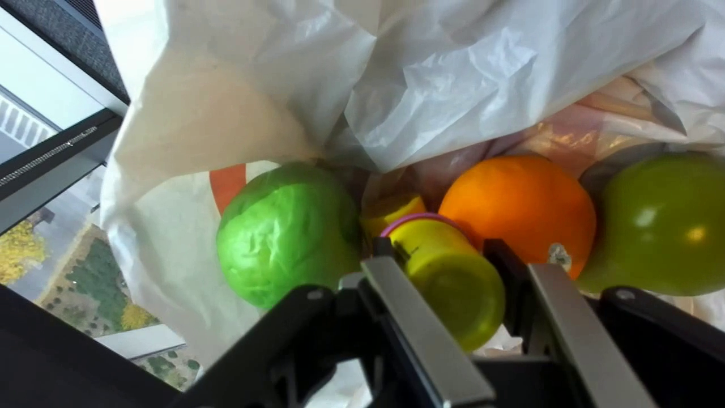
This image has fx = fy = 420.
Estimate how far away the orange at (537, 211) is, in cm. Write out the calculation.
Real size ≈ 6.7 cm
Edges: (452, 185), (595, 230)
Size in pixels = √((595 − 452)² + (230 − 185)²) = 150 px
Depth = focal length × real size ÷ size in pixels = 420 × 6.7 ÷ 150 = 18.8 cm
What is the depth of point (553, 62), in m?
0.15
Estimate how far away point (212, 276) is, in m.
0.22
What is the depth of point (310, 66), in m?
0.17
